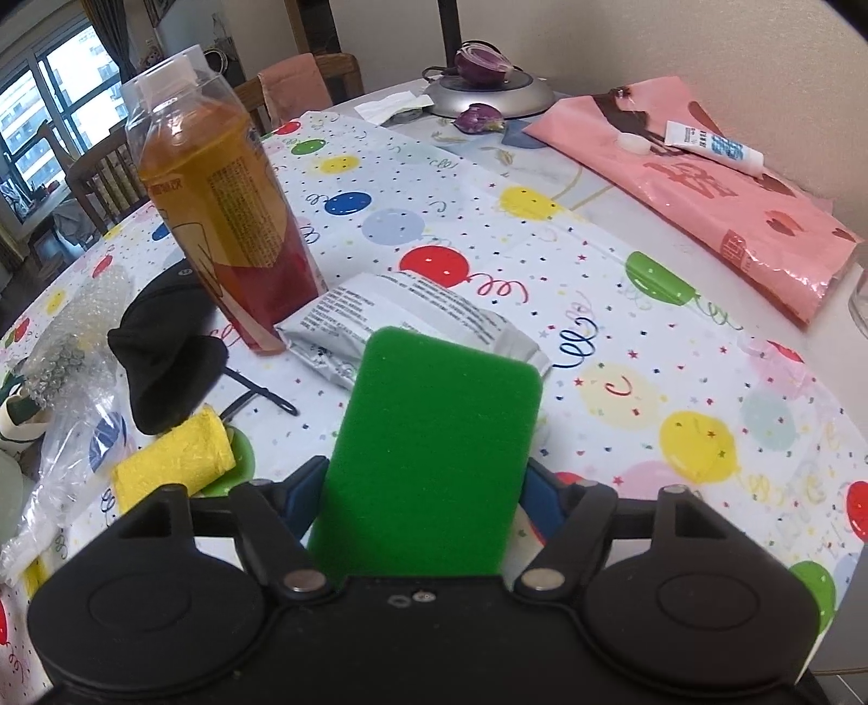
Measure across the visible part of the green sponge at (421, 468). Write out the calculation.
True size ≈ 6.4 cm
Endpoints: (335, 444), (518, 495)
Size in pixels = √((518 − 335)² + (495 − 444)²) = 190 px
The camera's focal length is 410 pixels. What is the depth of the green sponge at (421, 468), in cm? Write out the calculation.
Depth = focal length × true size ÷ size in pixels = 410 × 6.4 ÷ 190 = 13.8 cm
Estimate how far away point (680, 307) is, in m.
0.214
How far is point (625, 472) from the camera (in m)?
0.167
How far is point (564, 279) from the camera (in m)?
0.241
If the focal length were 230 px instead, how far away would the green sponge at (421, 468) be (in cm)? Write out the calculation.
Depth = focal length × true size ÷ size in pixels = 230 × 6.4 ÷ 190 = 7.7 cm
